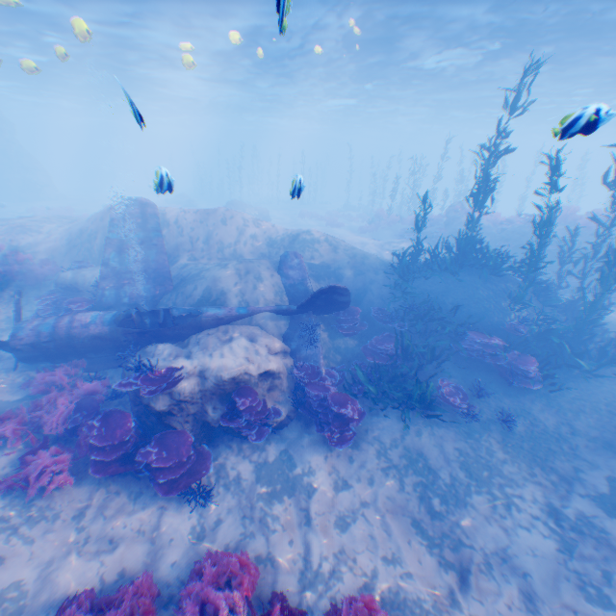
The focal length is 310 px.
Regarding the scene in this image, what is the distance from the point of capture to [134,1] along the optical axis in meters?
15.5

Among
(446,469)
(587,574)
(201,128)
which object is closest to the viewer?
(587,574)

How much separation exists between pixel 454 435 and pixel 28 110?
271ft

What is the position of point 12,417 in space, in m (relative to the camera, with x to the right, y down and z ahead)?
(-7.48, 2.77, 7.81)

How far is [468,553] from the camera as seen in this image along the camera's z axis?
6332mm

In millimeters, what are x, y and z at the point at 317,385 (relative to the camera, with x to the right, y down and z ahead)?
(265, 2246, 8930)

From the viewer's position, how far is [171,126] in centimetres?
7100

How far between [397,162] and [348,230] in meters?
19.0

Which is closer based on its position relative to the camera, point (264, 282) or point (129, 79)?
point (264, 282)

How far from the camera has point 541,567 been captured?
19.5 ft

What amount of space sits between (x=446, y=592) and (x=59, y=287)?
16.0 m

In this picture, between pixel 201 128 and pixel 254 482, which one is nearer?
pixel 254 482

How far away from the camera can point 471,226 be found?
38.9 ft

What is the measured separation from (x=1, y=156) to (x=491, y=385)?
56520mm

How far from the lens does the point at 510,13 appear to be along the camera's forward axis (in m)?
15.0

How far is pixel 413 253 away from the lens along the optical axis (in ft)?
42.5

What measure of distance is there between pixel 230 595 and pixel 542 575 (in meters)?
5.78

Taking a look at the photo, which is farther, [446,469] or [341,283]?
[341,283]

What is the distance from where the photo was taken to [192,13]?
16.5 m

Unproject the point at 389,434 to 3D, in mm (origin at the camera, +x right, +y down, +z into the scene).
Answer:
(2273, 3538, 8609)

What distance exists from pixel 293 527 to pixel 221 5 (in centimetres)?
2226

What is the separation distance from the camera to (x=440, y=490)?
7.44 m

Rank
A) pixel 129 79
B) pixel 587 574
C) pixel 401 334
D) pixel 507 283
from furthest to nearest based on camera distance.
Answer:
1. pixel 129 79
2. pixel 507 283
3. pixel 401 334
4. pixel 587 574
